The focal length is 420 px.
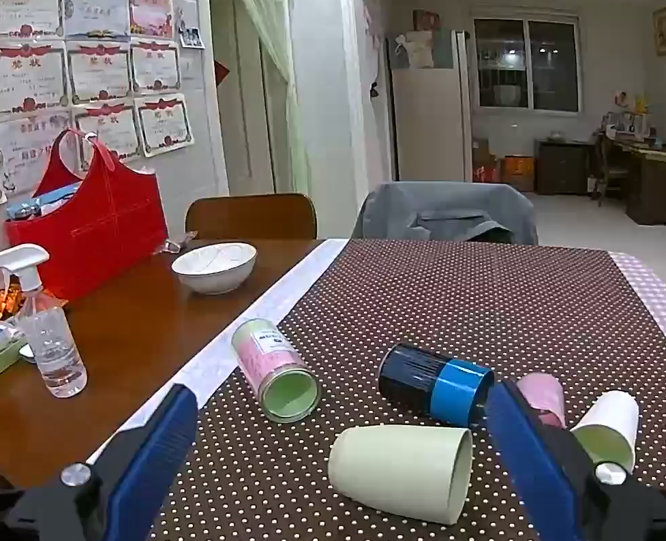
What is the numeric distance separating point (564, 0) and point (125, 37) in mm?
5035

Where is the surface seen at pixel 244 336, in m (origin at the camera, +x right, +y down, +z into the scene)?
(-0.106, 0.079, 0.491)

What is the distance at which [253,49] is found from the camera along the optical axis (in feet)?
7.459

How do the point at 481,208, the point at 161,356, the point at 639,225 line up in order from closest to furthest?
the point at 161,356
the point at 481,208
the point at 639,225

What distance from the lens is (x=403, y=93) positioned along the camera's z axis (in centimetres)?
369.4

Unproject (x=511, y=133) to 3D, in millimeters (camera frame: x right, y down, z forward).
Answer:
(2191, -1689, 4655)

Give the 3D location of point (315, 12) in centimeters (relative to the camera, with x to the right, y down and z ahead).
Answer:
(-10.9, -157.5, 222.0)

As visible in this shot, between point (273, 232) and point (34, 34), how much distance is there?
903mm

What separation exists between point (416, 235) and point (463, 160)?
2.990 meters

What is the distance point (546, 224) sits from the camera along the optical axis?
11.046 feet

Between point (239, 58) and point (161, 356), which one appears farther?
point (239, 58)

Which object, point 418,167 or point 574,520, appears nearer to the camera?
point 574,520

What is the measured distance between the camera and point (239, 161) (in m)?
2.511

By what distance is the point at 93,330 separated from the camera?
0.662 m

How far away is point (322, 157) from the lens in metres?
2.528

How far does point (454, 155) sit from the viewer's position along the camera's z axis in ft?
12.371

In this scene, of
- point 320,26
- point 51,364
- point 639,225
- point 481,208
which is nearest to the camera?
point 51,364

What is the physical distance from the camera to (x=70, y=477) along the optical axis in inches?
2.66

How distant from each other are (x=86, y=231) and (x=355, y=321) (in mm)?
639

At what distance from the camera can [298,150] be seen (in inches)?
97.47

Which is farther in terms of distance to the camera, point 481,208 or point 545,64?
point 545,64

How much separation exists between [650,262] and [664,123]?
2321mm

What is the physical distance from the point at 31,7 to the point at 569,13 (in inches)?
210.66
